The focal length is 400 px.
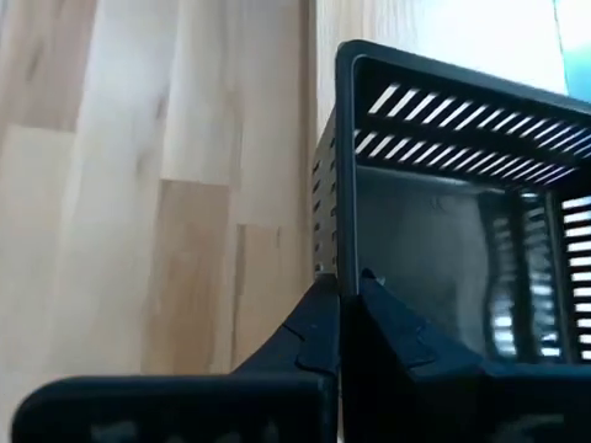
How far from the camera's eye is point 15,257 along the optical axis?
7.38 inches

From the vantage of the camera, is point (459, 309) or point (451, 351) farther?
point (459, 309)

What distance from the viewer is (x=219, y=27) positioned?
0.822 feet

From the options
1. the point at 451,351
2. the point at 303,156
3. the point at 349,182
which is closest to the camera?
the point at 451,351

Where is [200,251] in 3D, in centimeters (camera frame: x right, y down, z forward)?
(-5.1, 1.6, 21.7)

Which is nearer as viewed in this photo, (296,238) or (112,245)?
(112,245)

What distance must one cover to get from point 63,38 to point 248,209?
0.135m

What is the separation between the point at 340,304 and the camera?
0.087 meters

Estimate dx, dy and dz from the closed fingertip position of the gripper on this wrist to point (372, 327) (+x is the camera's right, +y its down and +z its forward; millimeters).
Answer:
(2, 1, -33)

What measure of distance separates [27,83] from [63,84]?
0.016 meters

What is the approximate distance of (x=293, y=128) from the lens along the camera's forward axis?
9.95 inches

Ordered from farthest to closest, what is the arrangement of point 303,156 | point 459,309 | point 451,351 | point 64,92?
point 303,156 > point 64,92 > point 459,309 > point 451,351

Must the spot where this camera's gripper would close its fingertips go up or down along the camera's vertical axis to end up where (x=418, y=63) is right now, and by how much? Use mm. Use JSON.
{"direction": "up", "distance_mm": 69}

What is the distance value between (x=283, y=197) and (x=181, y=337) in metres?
0.096

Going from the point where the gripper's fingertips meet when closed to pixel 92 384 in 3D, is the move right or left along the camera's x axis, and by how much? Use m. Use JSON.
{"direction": "left", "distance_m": 0.031}

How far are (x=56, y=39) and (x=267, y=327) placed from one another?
192mm

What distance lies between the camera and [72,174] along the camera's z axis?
8.02 inches

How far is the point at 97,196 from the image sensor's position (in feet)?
0.674

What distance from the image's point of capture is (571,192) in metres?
0.205

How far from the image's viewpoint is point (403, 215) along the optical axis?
0.182 metres

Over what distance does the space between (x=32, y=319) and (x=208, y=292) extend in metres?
0.080

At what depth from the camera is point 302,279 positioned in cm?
23.3

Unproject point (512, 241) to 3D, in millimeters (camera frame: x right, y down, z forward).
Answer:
(111, 10, 200)

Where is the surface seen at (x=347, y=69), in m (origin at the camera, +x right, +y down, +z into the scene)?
(0.015, -0.044, 0.115)

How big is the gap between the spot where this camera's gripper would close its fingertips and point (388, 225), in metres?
0.077

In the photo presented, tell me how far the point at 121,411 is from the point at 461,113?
5.83 inches
